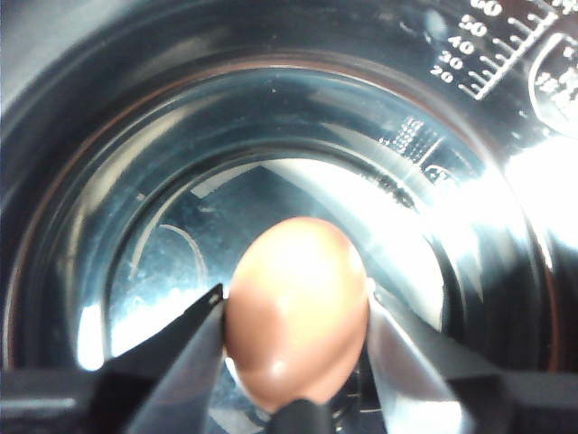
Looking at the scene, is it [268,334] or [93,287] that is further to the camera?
[93,287]

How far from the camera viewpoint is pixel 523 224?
0.468ft

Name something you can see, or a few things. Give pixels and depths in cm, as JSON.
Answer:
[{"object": "brown-orange egg", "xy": [297, 271], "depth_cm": 11.3}, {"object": "shiny inner bowl", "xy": [181, 163], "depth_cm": 18.2}]

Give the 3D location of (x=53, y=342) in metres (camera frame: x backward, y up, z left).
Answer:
(-0.150, -0.047, 0.089)

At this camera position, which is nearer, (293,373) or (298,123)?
(293,373)

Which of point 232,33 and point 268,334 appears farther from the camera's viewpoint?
point 232,33

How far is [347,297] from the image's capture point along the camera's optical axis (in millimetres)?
115

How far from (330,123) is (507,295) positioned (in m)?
0.096

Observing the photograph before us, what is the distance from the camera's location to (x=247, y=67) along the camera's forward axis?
15.6 cm

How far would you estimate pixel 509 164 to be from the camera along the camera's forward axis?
0.138 m

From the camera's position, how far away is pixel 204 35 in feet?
0.459

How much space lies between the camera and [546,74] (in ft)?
0.353

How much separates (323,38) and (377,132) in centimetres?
4.7

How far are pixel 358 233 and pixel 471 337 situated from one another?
62mm

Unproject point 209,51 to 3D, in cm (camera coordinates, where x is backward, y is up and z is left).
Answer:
(-14.7, 5.9, 3.1)

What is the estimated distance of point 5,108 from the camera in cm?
12.2

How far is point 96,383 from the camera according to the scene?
0.067m

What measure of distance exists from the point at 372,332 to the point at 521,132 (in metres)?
0.078
